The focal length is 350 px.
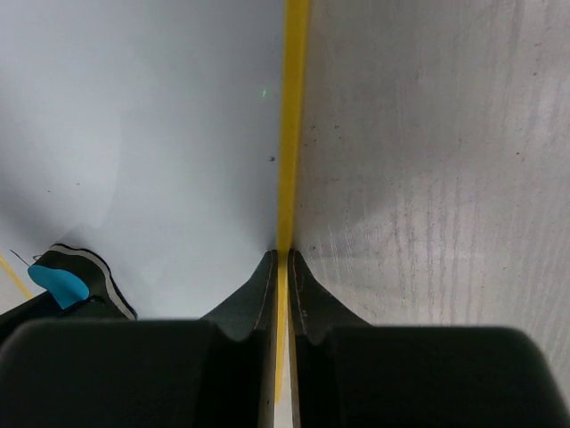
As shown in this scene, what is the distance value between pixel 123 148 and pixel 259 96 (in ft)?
0.217

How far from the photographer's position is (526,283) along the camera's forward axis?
4.88 inches

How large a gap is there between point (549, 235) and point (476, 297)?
1.49 inches

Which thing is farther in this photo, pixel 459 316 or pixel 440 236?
pixel 459 316

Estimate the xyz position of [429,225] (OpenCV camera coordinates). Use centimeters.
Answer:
(5.0, 0.2, 12.0)

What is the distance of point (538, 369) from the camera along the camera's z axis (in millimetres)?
31

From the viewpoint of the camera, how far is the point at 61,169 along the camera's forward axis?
16.0cm

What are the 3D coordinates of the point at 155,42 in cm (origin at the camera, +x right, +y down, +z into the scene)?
(-4.0, -5.4, 10.6)

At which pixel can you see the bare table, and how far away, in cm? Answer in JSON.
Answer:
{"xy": [427, 178], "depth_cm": 10.9}

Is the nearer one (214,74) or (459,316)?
(214,74)

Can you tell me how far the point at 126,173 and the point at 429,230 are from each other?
12.4cm

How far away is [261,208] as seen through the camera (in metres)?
0.138

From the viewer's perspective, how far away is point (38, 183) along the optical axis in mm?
173

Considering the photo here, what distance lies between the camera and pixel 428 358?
0.032 metres

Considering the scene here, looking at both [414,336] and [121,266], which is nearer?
[414,336]

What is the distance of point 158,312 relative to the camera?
22.6 centimetres

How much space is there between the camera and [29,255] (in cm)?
22.8

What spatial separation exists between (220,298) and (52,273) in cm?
9.1

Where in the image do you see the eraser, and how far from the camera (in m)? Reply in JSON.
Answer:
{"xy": [58, 283], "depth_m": 0.190}
